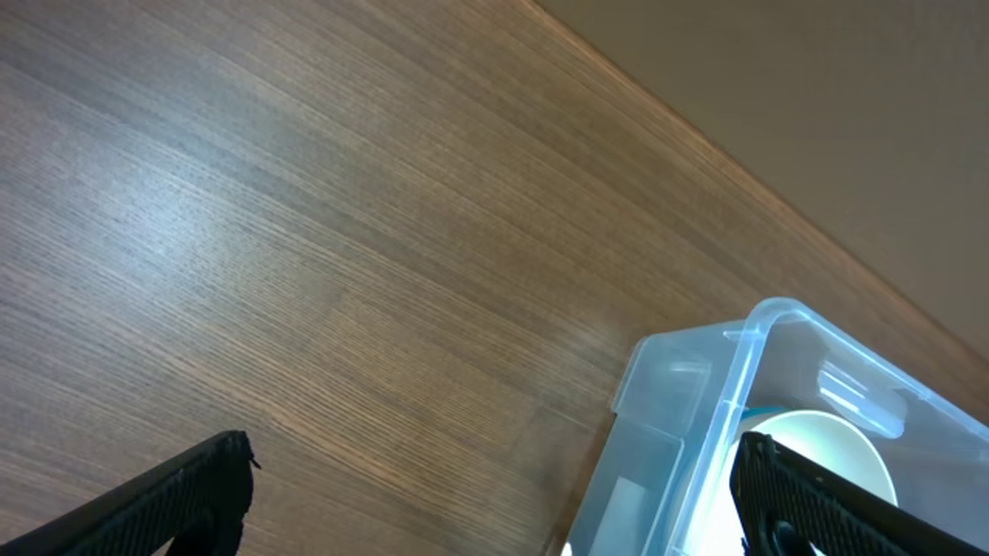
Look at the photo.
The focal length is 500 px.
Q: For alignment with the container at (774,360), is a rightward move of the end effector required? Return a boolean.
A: true
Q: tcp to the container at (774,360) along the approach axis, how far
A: about 209 millimetres
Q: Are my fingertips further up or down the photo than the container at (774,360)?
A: down
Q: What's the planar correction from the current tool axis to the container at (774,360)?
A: right: 189 millimetres and down: 126 millimetres
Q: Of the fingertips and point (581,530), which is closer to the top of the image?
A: the fingertips
